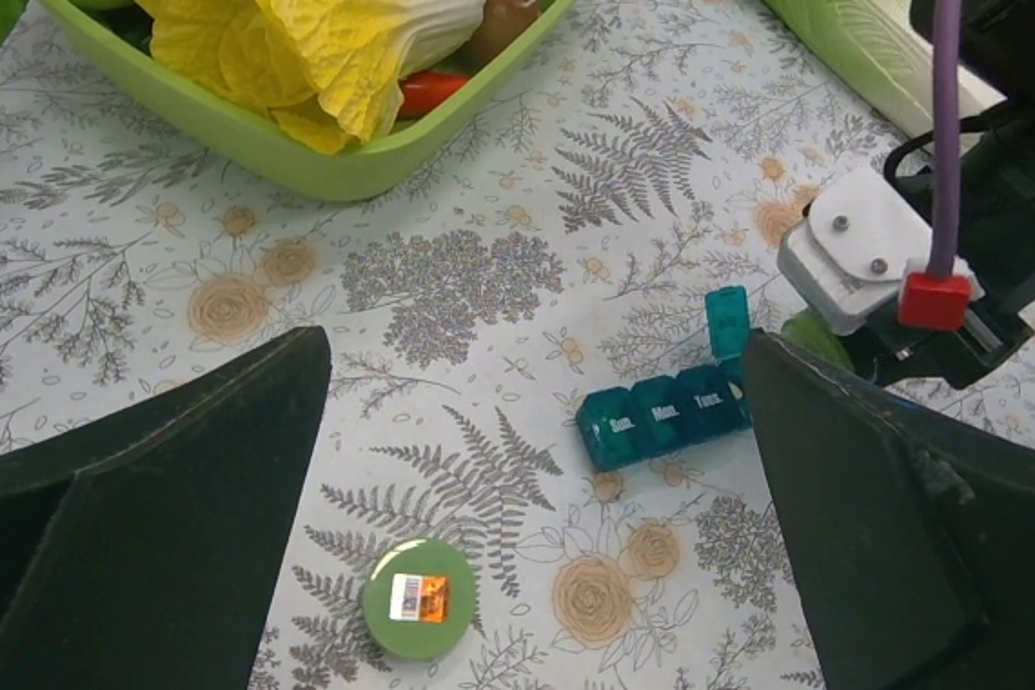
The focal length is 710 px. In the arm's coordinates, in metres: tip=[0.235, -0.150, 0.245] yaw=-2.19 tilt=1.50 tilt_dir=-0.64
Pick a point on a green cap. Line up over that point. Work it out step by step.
Green cap: pixel (398, 591)
Spot straight below the gripper: (417, 566)
Gap right in the image: about -0.007 m
Gap up in the image: about -0.010 m
Image right, in the arm's axes = (cos(yaw), sin(yaw)) = (cos(-2.19), sin(-2.19)) = (-0.580, -0.814)
Image up, in the arm's axes = (-sin(yaw), cos(yaw)) = (0.814, -0.580)
Move = gap right * image right + gap up * image up = -0.007 * (-0.580, -0.814) + (-0.010) * (0.814, -0.580) = (-0.004, 0.011) m
New position = tip + move = (0.235, -0.150) + (-0.004, 0.011) = (0.231, -0.139) m
Distance to move = sqrt((-0.004)^2 + 0.011^2) = 0.012 m
Lined up to begin with (within 0.02 m)? 0.012 < 0.02, so yes
